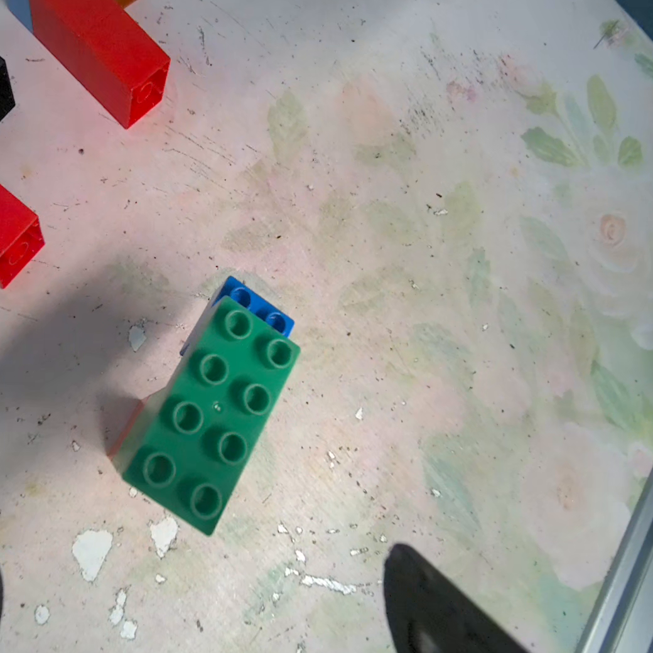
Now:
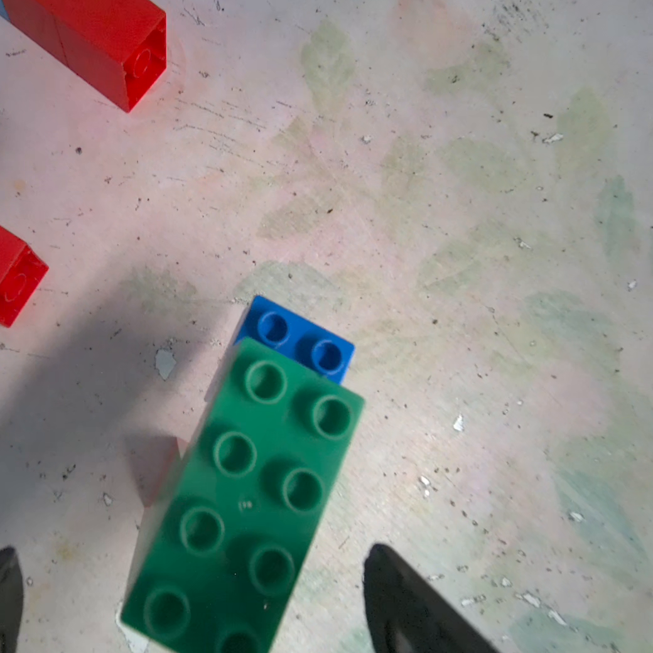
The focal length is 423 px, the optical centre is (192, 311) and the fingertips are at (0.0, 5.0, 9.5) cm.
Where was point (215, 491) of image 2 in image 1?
[198, 394]
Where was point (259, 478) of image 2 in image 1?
[227, 389]
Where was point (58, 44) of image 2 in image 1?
[75, 62]
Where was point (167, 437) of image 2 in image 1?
[133, 399]
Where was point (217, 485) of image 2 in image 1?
[199, 390]
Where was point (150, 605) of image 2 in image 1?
[148, 463]
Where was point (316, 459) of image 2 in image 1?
[268, 381]
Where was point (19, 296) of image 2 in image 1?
[18, 261]
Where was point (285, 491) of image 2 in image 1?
[245, 398]
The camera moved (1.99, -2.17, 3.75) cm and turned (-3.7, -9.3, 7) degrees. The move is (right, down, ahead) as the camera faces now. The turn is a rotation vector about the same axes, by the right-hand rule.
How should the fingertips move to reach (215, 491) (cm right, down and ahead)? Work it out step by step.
Same point in image 1: (198, 394)
Lens distortion: small
Corrected for the turn = (198, 394) rotated by (3.7, 9.3, -7) degrees = (275, 362)
Parallax in y = 362 - 491 = -129 px
Pixels from centre = 362 - 311 = 51 px
Depth = (focal length * move down - pixels from centre * move ahead) / parallax = (423 * (-2.17) - 51 * 3.75) / (-129) = (-917.91 - 191.25) / (-129) = -1109.16 / (-129) = 8.6 cm
Right of the camera: about 0.5 cm
Down from the camera: about 3.4 cm
From the fingertips = (right, down, depth) - fingertips = (0.5, 3.4, 8.6) - (0.0, 5.0, 9.5) = (0.5, -1.6, -0.9) cm
Between the fingers? no
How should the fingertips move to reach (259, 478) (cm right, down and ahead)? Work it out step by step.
Same point in image 1: (227, 389)
Lens distortion: small
Corrected for the turn = (227, 389) rotated by (3.7, 9.3, -7) degrees = (305, 354)
Parallax in y = 354 - 478 = -124 px
Pixels from centre = 354 - 311 = 43 px
Depth = (focal length * move down - pixels from centre * move ahead) / parallax = (423 * (-2.17) - 43 * 3.75) / (-124) = (-917.91 - 161.25) / (-124) = -1079.16 / (-124) = 8.7 cm
Right of the camera: about 1.4 cm
Down from the camera: about 3.2 cm
From the fingertips = (right, down, depth) - fingertips = (1.4, 3.2, 8.7) - (0.0, 5.0, 9.5) = (1.4, -1.8, -0.8) cm
Between the fingers? no
